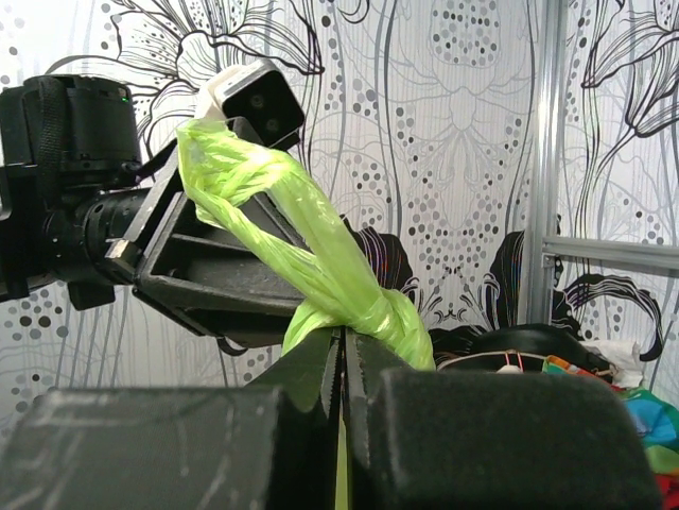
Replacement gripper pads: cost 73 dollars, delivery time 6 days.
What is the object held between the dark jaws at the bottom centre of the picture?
It is a thin, translucent green plastic bag or sheet that has been bunched up.
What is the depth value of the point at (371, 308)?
4.7 in
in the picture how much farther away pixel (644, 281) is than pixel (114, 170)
16.0 in
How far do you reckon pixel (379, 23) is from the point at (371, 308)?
26.8 in
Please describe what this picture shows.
The picture shows a dark gripper in the foreground holding bunched green plastic that stretches up to a black robotic arm's gripper, with floral-patterned wallpaper, a metal frame and some colourful items behind.
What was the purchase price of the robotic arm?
The photo does not reveal its price.
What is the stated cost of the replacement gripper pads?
The stated cost of the replacement gripper pads is 73 dollars.
